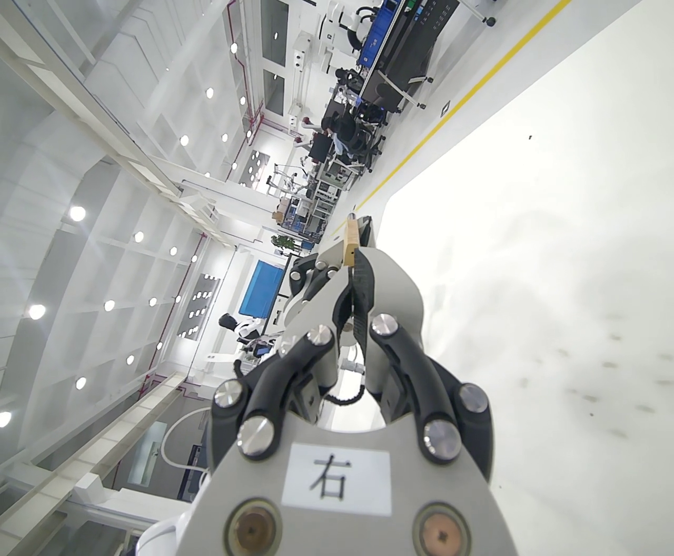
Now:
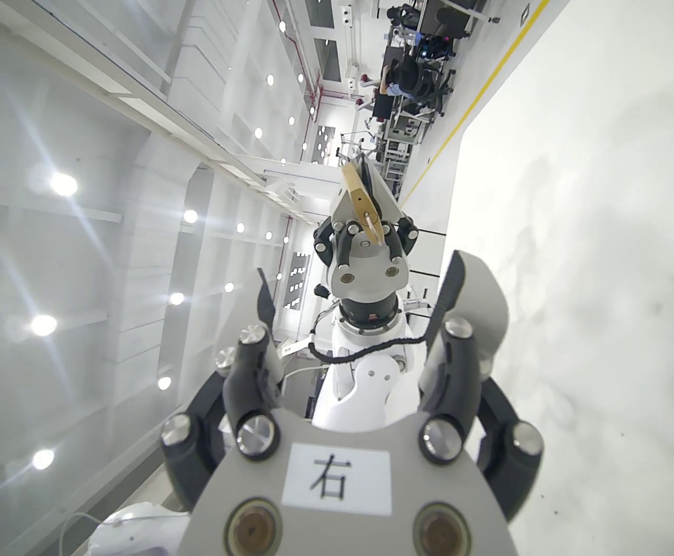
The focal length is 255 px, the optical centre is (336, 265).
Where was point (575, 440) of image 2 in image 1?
hidden
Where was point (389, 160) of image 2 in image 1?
[319, 199]
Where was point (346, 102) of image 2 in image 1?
[285, 136]
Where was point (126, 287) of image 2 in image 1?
out of view
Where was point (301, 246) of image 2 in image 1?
[212, 268]
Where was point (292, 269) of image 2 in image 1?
[196, 292]
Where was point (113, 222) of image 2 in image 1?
out of view
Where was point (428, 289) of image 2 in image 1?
hidden
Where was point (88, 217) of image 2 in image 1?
out of view
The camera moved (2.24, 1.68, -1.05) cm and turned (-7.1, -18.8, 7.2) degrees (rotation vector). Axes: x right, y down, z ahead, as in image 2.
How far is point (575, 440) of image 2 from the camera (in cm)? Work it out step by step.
In image 1: hidden, so can't triangulate
Depth by eye ≈ 19.7 cm
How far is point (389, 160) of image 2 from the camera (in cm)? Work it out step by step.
In image 1: (319, 199)
Lens distortion: small
With the camera's turn undone = (319, 199) rotated by (7.1, 18.8, -7.2) degrees = (394, 159)
Disparity in x = 394 - 389 = 5 px, too small to triangulate
Depth by eye ≈ 658.3 cm
